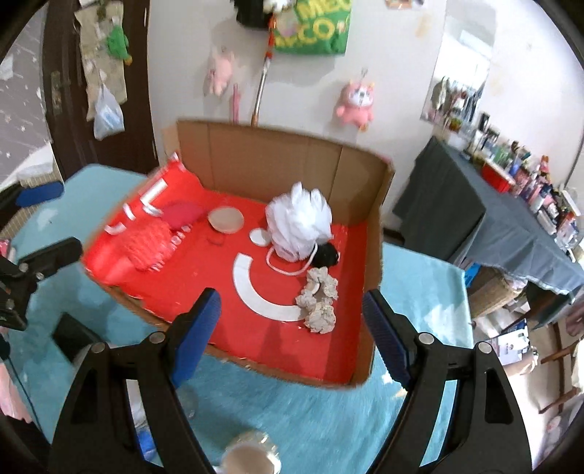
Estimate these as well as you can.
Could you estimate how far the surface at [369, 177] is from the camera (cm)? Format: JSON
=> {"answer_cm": 30.4}
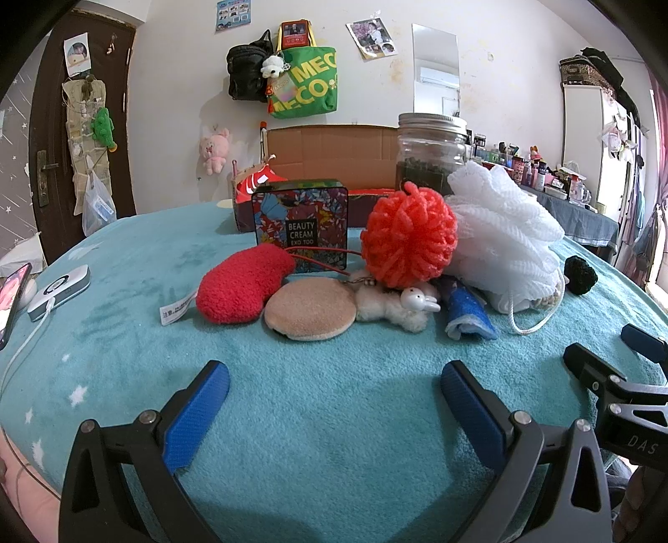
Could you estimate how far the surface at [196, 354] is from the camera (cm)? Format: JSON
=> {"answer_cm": 12.0}
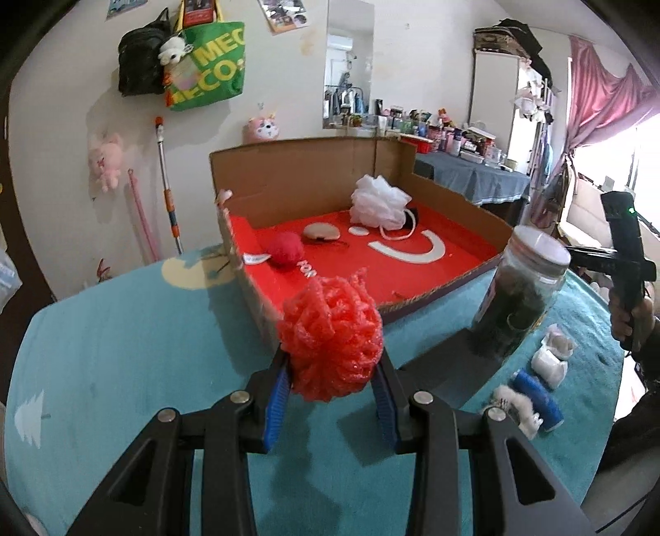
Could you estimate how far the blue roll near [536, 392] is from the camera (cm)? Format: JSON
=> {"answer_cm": 16.0}
